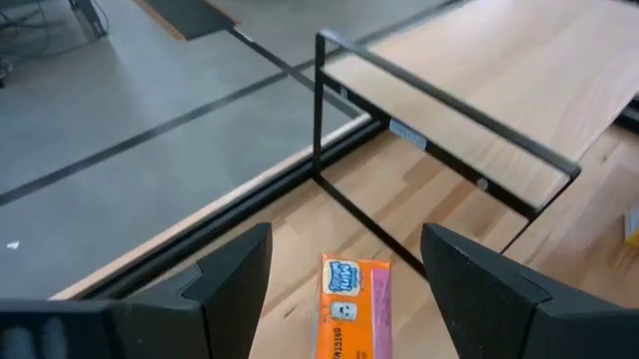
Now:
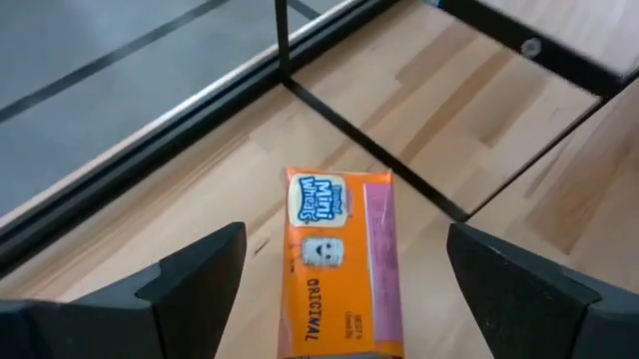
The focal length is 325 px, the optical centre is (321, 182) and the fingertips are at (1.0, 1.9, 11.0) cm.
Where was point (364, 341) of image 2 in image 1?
out of view
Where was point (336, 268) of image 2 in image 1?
[351, 322]
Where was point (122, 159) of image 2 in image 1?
[192, 231]
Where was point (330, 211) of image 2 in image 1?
[349, 285]
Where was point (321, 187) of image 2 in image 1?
[344, 269]
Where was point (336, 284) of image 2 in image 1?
[352, 332]
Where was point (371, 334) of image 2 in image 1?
out of view
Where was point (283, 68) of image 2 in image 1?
[314, 167]
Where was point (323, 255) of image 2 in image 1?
[344, 313]
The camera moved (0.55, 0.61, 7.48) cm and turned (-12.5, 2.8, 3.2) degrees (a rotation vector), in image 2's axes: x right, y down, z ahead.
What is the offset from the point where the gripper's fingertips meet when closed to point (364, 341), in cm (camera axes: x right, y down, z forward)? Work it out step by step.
In image 1: out of view, so can't triangulate
Estimated depth ~ 9.3 cm
Right of the camera = (x - centre x) * depth / focal length = (364 - 321) * 9.3 / 325 = 1.2 cm
Down from the camera = (y - centre y) * depth / focal length = (341 - 182) * 9.3 / 325 = 4.5 cm
Offset = (right, down, depth) - fingertips = (1.2, 4.5, 9.3) - (1.0, 1.9, 11.0) = (0.2, 2.6, -1.7) cm
Between the fingers? no
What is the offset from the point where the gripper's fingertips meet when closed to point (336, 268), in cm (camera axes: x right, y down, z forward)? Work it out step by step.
In image 1: (351, 322)
Lens distortion: small
With the camera's turn undone = (351, 322) rotated by (12.5, -2.8, -3.2) degrees = (339, 242)
Parallax in y = 242 - 268 = -26 px
Pixels from centre = 242 - 182 = 60 px
Depth = (focal length * move down - pixels from centre * move ahead) / parallax = (325 * 0.61 - 60 * 7.48) / (-26) = (198.25 - 448.8) / (-26) = -250.55 / (-26) = 9.6 cm
Right of the camera = (x - centre x) * depth / focal length = (336 - 321) * 9.6 / 325 = 0.4 cm
Down from the camera = (y - centre y) * depth / focal length = (268 - 182) * 9.6 / 325 = 2.5 cm
Offset = (right, down, depth) - fingertips = (0.4, 2.5, 9.6) - (1.0, 1.9, 11.0) = (-0.6, 0.6, -1.4) cm
Between the fingers? yes
